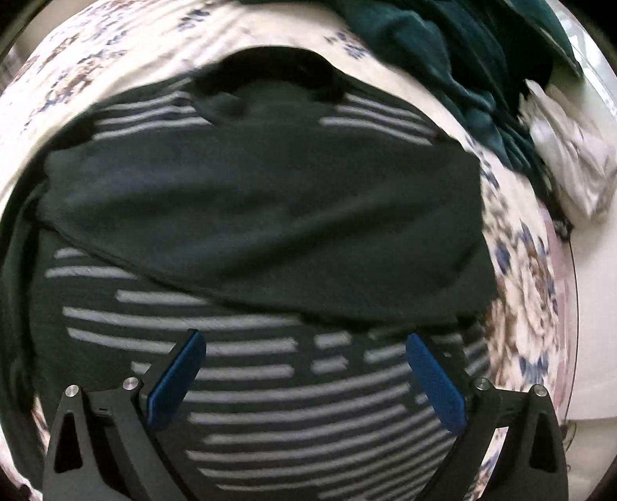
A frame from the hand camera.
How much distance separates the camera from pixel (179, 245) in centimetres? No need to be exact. 13
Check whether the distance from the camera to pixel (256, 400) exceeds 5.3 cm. yes
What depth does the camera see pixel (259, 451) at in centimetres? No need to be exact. 11
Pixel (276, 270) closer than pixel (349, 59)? yes
